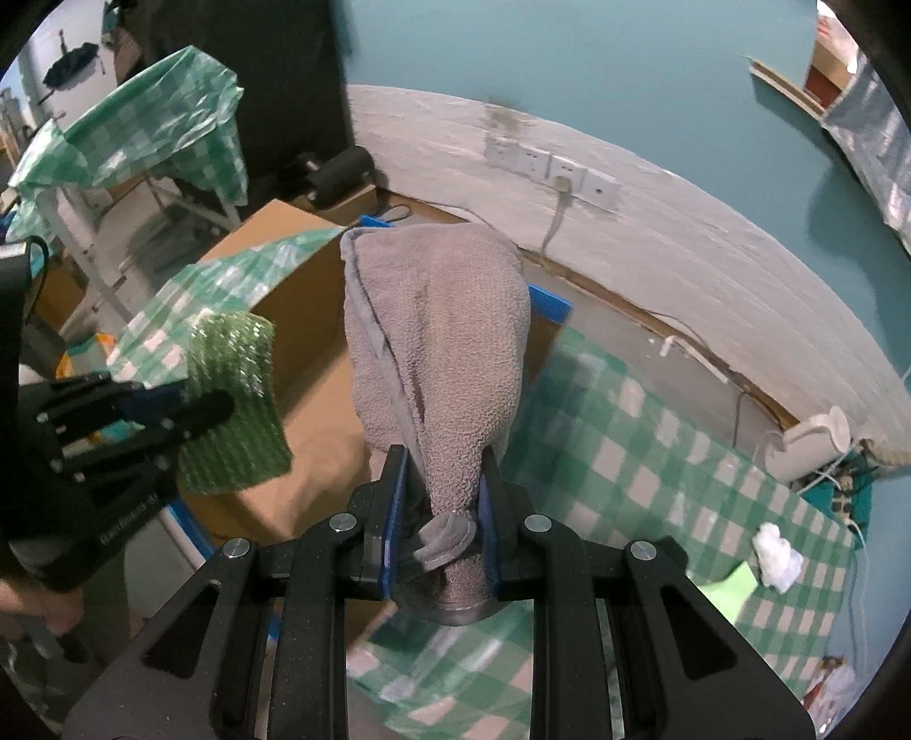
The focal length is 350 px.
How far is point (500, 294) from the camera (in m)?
0.15
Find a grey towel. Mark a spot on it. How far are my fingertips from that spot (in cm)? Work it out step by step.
Where the fingertips would meet: pixel (443, 465), depth ≈ 12.9 cm
Grey towel: pixel (438, 309), depth ≈ 14.7 cm
Ahead = object depth − fingertip depth = 14.7 − 12.9 = 1.8 cm
Right of the fingertips ≈ -0.2 cm
Down from the fingertips ≈ -6.1 cm
Straight-line distance = √(ahead² + right² + down²) = √(1.8² + (-0.2)² + (-6.1)²) = 6.4 cm
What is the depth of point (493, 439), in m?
0.12
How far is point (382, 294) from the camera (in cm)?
15.6
